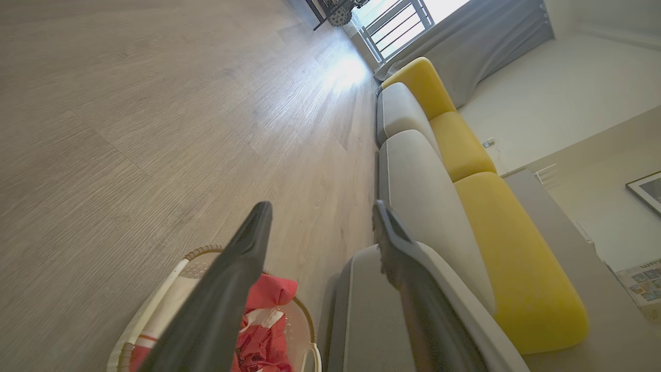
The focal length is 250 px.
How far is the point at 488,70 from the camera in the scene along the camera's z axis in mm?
3264

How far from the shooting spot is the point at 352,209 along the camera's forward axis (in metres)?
1.194

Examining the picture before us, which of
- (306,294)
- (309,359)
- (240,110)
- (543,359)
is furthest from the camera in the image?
(543,359)

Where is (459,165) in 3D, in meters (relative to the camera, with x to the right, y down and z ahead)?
(1.070, -0.104, 2.046)

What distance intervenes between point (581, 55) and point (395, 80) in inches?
78.44

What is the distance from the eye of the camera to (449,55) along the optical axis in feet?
10.786

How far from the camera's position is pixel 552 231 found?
1.532 meters

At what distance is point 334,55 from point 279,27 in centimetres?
86.6

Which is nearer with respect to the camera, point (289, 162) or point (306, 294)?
point (306, 294)

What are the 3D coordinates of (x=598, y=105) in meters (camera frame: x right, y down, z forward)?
(2.276, -0.614, 2.007)

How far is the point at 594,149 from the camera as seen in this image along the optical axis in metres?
1.918

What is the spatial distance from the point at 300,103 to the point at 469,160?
1490 millimetres

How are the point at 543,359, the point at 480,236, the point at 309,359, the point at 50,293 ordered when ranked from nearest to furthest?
the point at 50,293 → the point at 309,359 → the point at 543,359 → the point at 480,236

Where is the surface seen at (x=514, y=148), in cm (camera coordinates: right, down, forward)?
(169.9, -26.8, 226.2)

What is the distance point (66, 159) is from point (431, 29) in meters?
3.836

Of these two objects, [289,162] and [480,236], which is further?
[480,236]

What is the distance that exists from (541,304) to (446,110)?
226.1 cm

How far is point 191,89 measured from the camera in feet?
2.421

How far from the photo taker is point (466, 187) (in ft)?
6.103

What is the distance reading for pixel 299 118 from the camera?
1196 millimetres

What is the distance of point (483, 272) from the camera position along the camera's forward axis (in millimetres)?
1132

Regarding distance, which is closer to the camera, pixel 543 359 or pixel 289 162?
pixel 289 162

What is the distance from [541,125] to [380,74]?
2003mm
